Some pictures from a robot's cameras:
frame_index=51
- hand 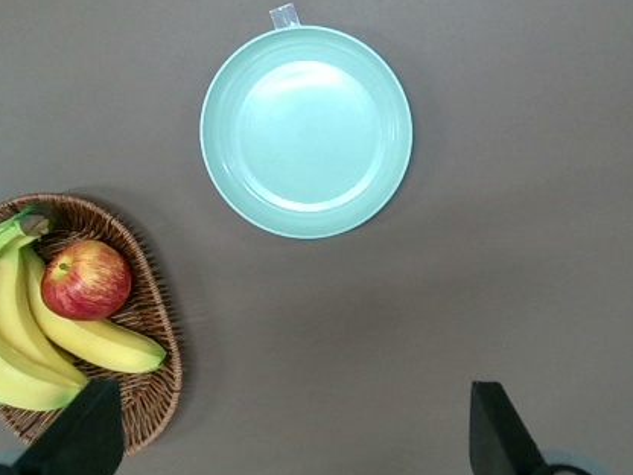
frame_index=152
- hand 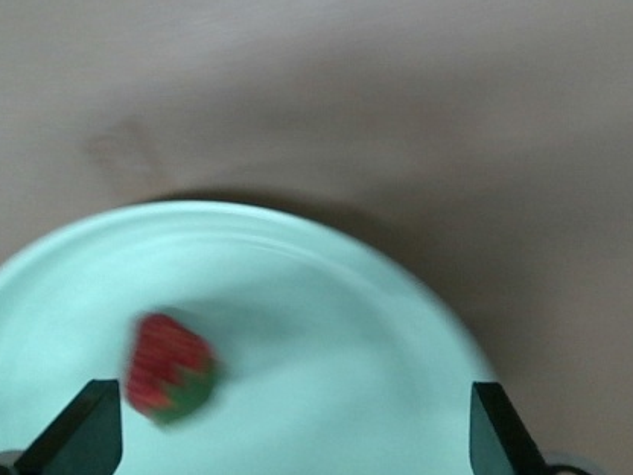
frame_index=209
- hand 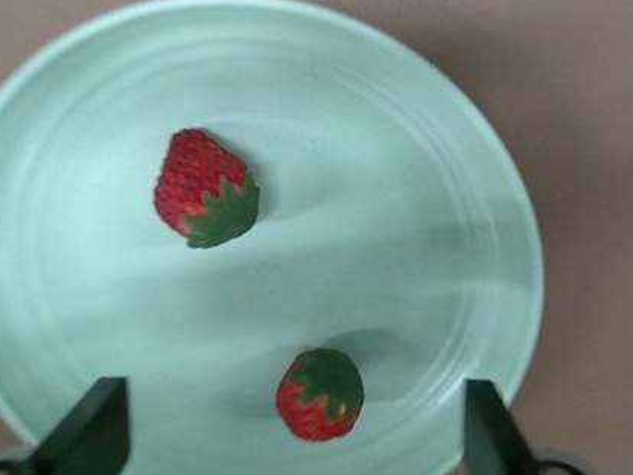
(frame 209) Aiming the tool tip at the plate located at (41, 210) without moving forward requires 9.2 centimetres to the left and 4.5 centimetres up.
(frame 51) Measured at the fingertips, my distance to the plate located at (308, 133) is 41.5 centimetres.
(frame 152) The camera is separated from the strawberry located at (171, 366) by 19.2 centimetres.
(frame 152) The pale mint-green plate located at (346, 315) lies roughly 4.8 centimetres from the fingertips.
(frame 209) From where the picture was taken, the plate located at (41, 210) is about 20.4 centimetres away.
